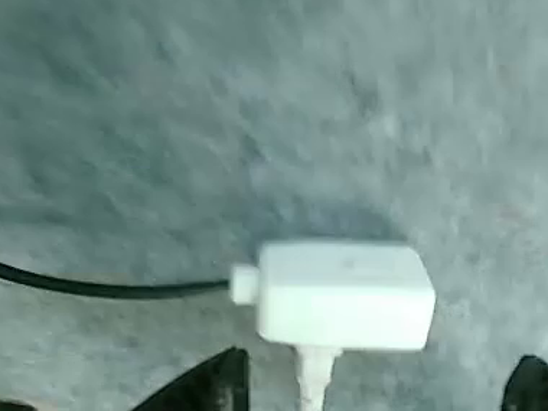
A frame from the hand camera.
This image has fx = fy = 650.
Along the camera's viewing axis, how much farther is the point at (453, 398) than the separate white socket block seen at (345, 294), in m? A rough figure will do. 0.05 metres
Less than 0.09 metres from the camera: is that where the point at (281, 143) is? no
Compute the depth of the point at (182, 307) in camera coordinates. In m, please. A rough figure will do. 0.21 metres
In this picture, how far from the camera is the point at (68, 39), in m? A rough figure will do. 0.17 metres
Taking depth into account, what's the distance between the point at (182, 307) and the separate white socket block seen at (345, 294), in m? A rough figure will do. 0.06 metres
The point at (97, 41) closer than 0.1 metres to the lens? no
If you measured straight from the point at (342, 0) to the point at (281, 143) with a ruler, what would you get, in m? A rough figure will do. 0.04 metres
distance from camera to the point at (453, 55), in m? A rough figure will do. 0.17 metres
